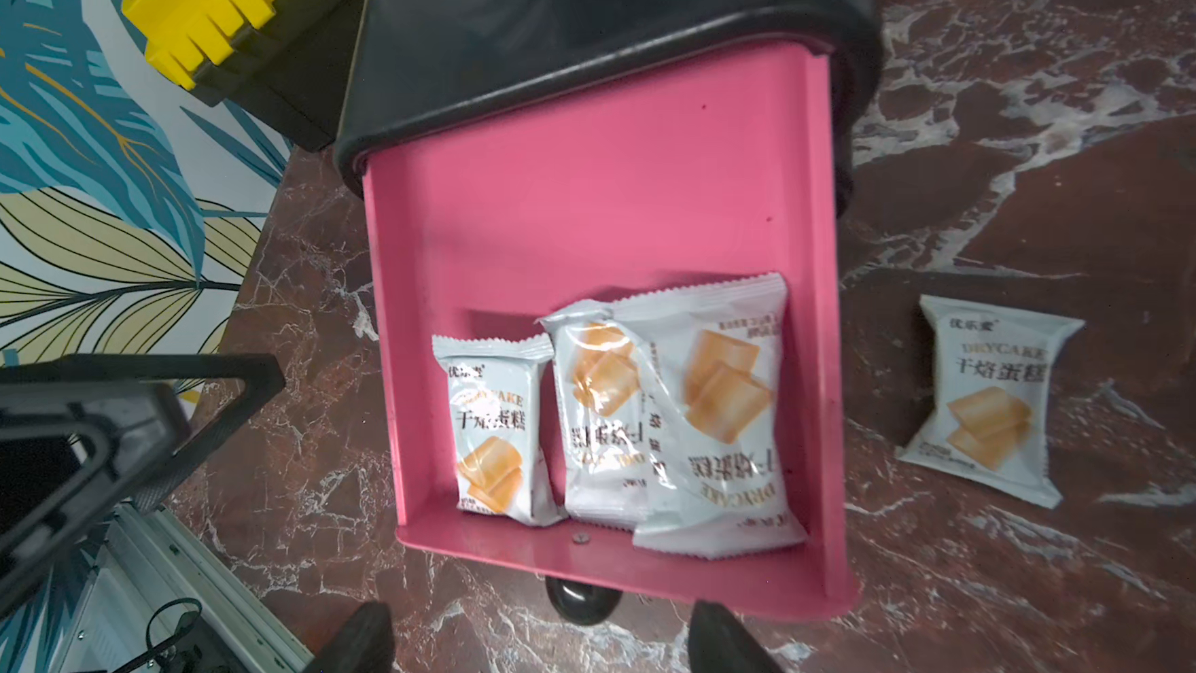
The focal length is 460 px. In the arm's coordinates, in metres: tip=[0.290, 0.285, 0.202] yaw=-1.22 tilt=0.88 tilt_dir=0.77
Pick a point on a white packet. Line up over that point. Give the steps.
White packet: at (980, 440)
Where the gripper would land: (627, 590)
Error right in the picture ≈ 0.129 m
Error up in the picture ≈ 0.052 m
Picture right, in the arm's axes = (cos(yaw), sin(yaw)) = (cos(-1.22), sin(-1.22)) = (0.344, -0.939)
Picture up, in the arm's axes = (-sin(yaw), cos(yaw)) = (0.939, 0.344)
Move = error right * picture right + error up * picture up = 0.129 * (0.344, -0.939) + 0.052 * (0.939, 0.344) = (0.093, -0.103) m
New position = tip + move = (0.290, 0.285) + (0.093, -0.103) = (0.383, 0.182) m
Length of the move = sqrt(0.093^2 + (-0.103)^2) = 0.139 m
Lined up before moving (within 0.02 m)? 0.139 >= 0.02, so no
